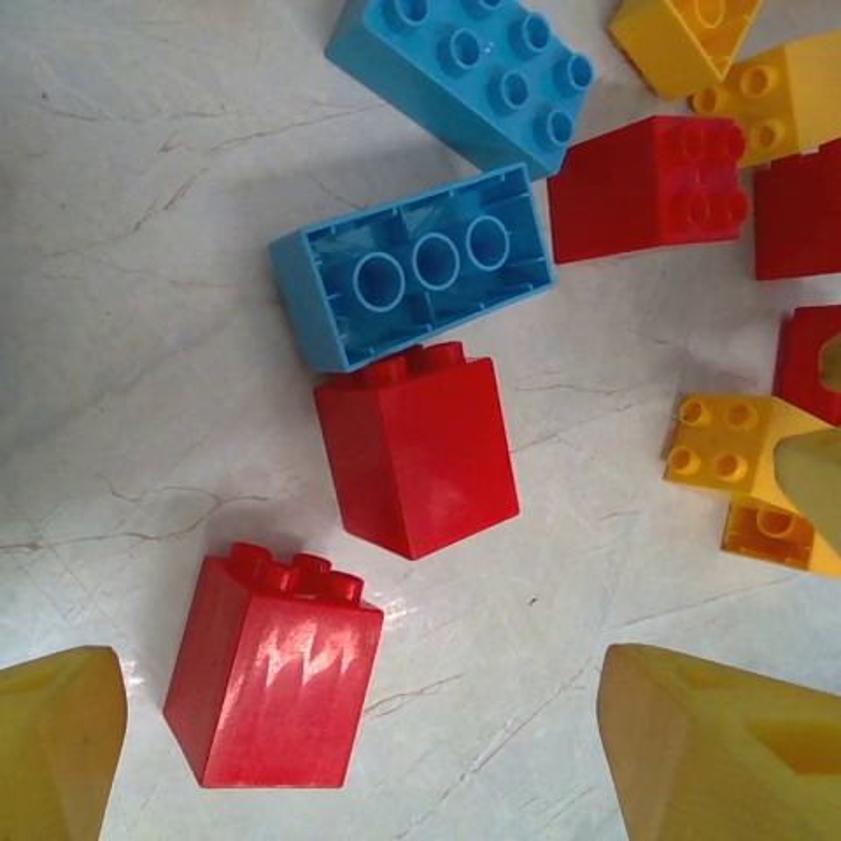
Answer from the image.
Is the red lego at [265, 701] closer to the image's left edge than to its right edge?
yes

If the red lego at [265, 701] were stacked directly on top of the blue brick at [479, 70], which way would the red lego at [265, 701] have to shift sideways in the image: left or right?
right

